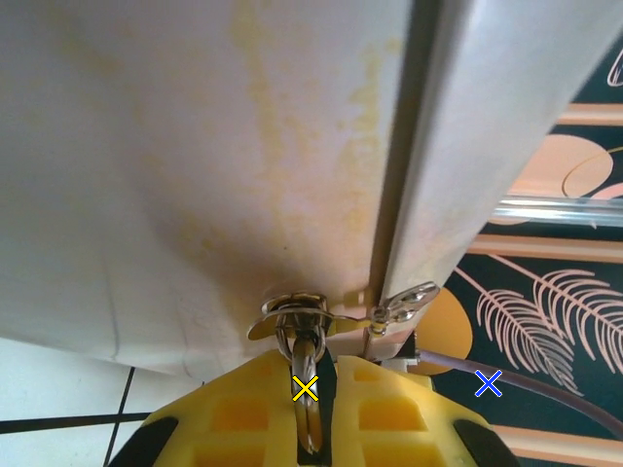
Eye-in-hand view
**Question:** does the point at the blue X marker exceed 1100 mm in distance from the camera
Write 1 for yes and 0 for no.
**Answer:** 0

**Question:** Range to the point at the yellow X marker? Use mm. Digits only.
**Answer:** 70

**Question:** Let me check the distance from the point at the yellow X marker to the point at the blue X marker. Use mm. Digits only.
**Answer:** 714

